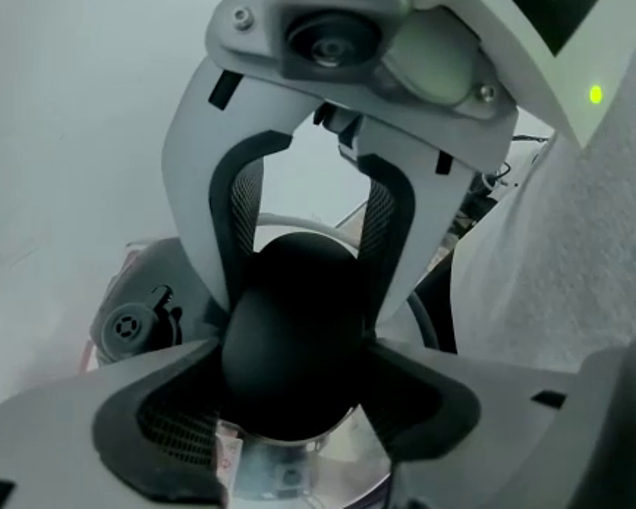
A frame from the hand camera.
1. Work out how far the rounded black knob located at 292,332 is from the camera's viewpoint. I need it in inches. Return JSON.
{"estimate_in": 3.4}
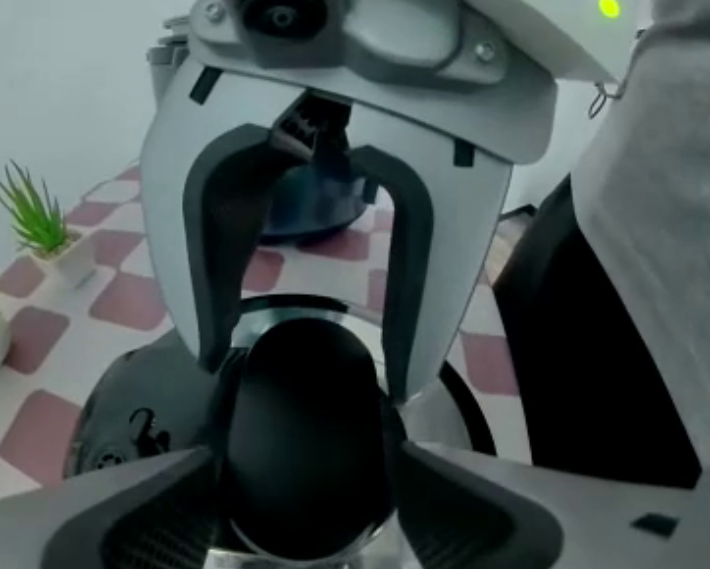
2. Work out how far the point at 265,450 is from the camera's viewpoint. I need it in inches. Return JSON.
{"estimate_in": 3.6}
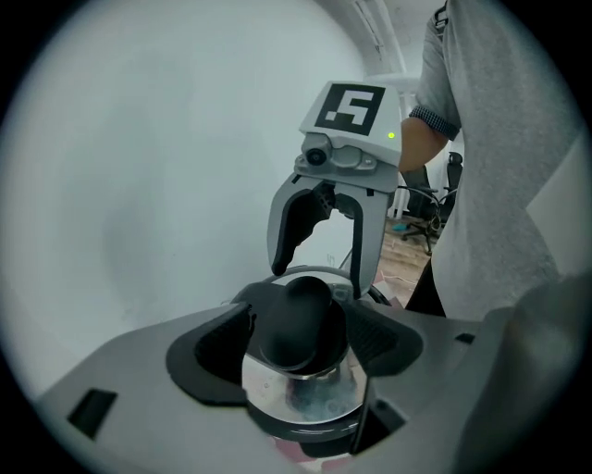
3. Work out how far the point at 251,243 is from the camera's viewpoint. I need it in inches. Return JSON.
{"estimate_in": 20.1}
